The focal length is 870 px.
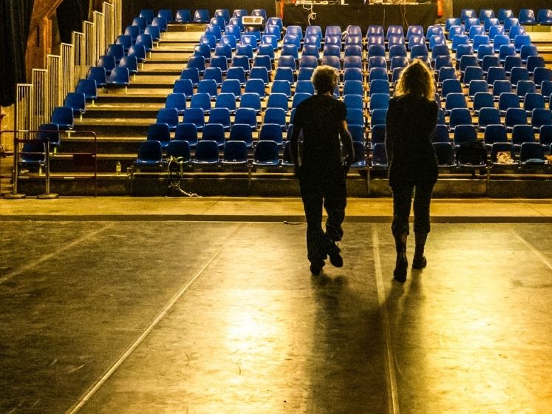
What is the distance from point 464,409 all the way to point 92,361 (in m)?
1.84

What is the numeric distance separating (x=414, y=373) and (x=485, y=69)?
13.8m

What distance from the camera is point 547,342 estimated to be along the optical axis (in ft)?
15.1

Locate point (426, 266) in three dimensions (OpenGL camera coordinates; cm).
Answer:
(121, -47, -696)

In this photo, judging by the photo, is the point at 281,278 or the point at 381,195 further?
the point at 381,195

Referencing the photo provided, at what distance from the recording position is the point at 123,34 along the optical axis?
20.4 metres

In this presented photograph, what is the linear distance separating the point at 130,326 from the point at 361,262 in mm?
2630

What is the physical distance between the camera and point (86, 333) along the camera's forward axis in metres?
4.94

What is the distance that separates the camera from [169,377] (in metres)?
4.08

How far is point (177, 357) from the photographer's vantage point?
4414mm

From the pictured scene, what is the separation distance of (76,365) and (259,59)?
1438 cm

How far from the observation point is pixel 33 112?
1558 centimetres

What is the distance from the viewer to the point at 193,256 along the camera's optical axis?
24.9 ft

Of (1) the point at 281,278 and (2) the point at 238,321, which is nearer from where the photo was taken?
(2) the point at 238,321

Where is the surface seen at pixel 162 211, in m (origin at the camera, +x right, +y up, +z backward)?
(-1.36, -0.05, -10.74)

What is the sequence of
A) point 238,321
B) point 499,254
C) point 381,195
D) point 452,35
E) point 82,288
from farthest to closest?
point 452,35, point 381,195, point 499,254, point 82,288, point 238,321

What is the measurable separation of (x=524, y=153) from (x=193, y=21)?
38.9 ft

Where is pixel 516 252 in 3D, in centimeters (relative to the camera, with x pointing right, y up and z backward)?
(214, -40, -767)

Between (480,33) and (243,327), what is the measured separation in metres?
15.9

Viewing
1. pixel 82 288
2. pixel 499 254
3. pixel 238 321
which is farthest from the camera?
pixel 499 254

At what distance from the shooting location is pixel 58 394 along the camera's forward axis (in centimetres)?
386

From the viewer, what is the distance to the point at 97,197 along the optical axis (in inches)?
511

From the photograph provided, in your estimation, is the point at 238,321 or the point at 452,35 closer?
the point at 238,321
